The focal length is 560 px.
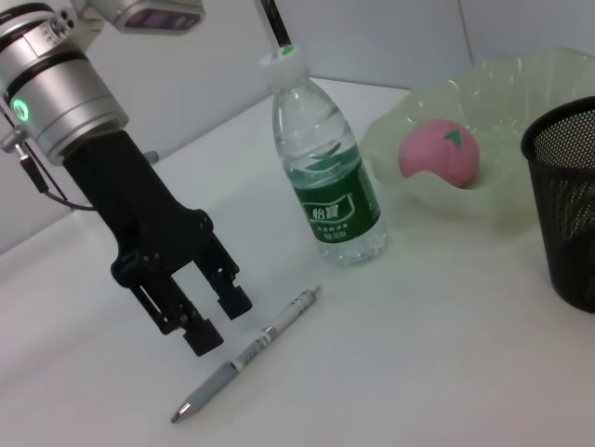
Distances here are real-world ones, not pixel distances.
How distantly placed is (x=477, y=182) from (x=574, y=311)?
177 millimetres

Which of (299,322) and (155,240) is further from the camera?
(299,322)

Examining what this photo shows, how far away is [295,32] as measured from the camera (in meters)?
0.916

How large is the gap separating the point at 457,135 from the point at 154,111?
547 millimetres

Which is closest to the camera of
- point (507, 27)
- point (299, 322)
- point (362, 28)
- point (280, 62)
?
point (280, 62)

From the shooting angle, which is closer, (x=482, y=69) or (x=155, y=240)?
(x=155, y=240)

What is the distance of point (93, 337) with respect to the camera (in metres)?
0.536

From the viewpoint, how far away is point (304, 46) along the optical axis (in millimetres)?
917

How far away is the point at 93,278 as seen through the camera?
0.640 meters

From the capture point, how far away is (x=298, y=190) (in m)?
0.444

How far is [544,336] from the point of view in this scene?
345 mm

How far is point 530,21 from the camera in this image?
1.726 feet

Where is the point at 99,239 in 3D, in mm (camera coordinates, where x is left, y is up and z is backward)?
(262, -19, -725)

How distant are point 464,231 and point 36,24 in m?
0.340

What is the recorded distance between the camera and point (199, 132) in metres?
0.927

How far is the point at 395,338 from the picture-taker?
0.390m

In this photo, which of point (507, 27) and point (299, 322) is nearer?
point (299, 322)

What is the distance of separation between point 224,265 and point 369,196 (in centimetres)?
12.8

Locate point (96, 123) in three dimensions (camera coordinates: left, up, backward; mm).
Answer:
(130, 64, -357)

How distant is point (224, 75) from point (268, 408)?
2.172 feet

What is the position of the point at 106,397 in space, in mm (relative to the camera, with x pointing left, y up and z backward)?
(159, -138, -457)

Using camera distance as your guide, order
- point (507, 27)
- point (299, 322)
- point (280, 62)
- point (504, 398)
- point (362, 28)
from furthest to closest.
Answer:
point (362, 28)
point (507, 27)
point (299, 322)
point (280, 62)
point (504, 398)

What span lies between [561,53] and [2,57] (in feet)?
1.445
